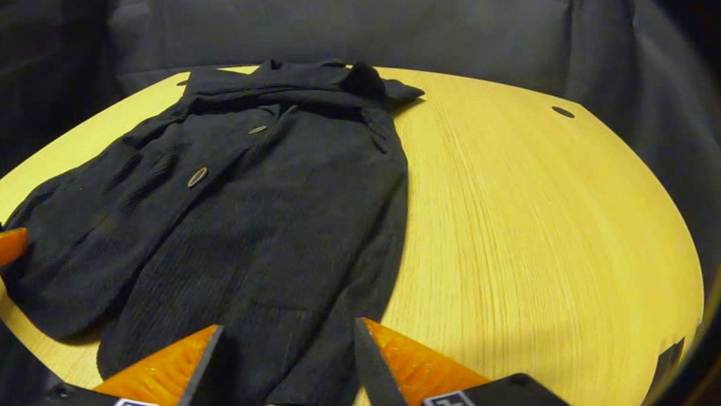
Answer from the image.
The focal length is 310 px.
i need the depth for the surface at (100,103)
(Unit: m) Use a full sentence. The surface at (100,103) lies at roughly 0.811m from the camera.
closer to camera: the surface at (485,152) or the surface at (520,332)? Use a full sentence. Comparing the surface at (485,152) with the surface at (520,332), the nearer to the camera is the surface at (520,332).
What's the z-distance of the surface at (464,67) from the camera in m? Use a full sentence. The surface at (464,67) is at a depth of 0.708m.
Okay, how far behind the surface at (250,387) does the surface at (188,199) sit in m? Use a full sentence. From the viewpoint, the surface at (188,199) is farther than the surface at (250,387) by approximately 0.101m.
